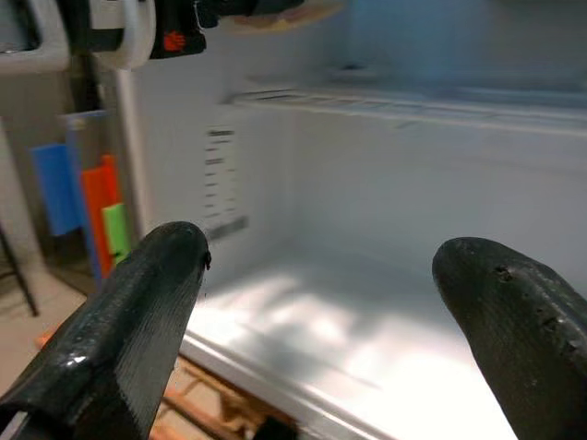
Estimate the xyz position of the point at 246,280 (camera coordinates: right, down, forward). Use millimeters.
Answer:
(-47, 61, 377)

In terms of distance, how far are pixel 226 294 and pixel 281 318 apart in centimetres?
6.4

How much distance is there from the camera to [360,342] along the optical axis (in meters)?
0.300

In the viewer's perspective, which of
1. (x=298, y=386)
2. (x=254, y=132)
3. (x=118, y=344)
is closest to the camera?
(x=118, y=344)

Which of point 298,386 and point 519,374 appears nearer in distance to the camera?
point 519,374

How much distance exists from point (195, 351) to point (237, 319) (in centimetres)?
4.4

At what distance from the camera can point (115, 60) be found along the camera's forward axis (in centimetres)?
19.6

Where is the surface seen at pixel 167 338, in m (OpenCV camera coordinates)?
(-0.026, 0.024, 0.076)

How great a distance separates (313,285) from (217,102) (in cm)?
19.3

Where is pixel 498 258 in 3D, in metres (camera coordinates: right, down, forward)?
(0.043, 0.008, 0.077)

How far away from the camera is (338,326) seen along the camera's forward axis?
1.044ft

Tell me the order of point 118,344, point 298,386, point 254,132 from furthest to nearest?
point 254,132 → point 298,386 → point 118,344

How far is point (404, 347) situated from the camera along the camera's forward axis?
29.3cm

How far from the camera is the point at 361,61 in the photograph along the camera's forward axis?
444 mm

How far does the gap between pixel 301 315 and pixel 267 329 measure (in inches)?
1.34

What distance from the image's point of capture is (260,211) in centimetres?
41.3

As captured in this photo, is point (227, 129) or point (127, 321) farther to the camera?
point (227, 129)

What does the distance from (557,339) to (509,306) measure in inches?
0.42

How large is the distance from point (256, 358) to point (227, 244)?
0.420ft

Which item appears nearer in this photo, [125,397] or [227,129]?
[125,397]

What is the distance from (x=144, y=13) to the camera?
6.77 inches

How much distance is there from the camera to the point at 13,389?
52 mm

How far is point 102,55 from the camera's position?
7.69 inches
